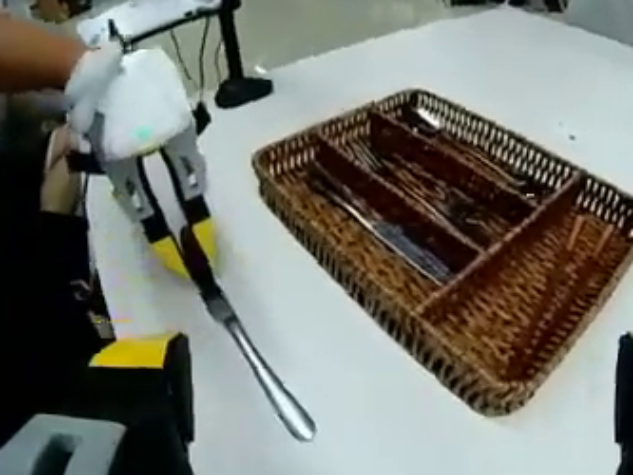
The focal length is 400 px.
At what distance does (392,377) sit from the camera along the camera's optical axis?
0.289m

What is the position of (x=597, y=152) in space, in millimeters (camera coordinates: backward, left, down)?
(-436, -374, -104)

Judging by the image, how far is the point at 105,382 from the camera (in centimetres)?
8.7

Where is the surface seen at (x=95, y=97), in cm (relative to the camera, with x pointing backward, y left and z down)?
(-21.7, 14.4, -7.9)

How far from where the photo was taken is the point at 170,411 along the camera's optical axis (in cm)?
8.3

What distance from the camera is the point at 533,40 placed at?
750 mm

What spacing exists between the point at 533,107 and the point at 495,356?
0.438 metres

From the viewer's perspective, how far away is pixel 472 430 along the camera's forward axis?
0.247 metres

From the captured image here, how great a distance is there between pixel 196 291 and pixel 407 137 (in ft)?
0.941

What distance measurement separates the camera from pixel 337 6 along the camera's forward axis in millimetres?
3749

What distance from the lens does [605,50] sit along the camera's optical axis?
69.8cm

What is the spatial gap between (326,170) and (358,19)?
3.502 m

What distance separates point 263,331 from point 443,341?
0.151 metres

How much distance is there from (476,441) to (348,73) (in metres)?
0.618

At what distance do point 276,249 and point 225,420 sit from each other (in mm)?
177

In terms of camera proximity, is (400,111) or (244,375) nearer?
(244,375)

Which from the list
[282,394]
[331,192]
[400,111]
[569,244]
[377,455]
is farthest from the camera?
[400,111]

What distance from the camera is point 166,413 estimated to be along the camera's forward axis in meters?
0.081

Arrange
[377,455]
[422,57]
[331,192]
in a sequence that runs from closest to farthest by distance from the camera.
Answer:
[377,455] → [331,192] → [422,57]

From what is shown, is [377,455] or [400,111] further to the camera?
[400,111]

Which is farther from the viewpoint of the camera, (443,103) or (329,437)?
(443,103)

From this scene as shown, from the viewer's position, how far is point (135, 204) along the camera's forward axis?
0.300m

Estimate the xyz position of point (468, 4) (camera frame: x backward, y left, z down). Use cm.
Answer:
(-360.7, -159.0, -251.7)
